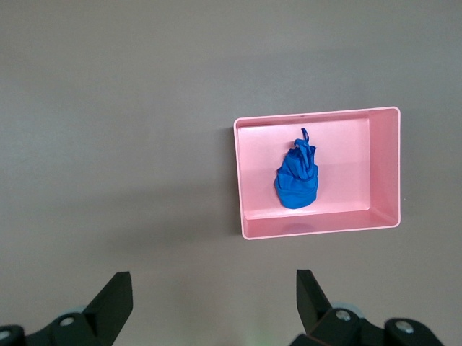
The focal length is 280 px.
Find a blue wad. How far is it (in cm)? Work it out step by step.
Pixel: (296, 183)
Opposite edges: (296, 139), (296, 207)
Apparent size = 207 − 139 = 68 px
True size ≈ 15.5 cm
Depth = focal length × true size ÷ apparent size = 280 × 15.5 ÷ 68 = 63.8 cm
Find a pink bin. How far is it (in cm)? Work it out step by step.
Pixel: (356, 142)
Opposite edges: (238, 179), (399, 167)
Apparent size = √((399 − 238)² + (179 − 167)²) = 161 px
True size ≈ 33.5 cm
Depth = focal length × true size ÷ apparent size = 280 × 33.5 ÷ 161 = 58.3 cm
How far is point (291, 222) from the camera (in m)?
0.622
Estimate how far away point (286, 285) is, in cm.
67.7
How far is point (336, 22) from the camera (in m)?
0.596
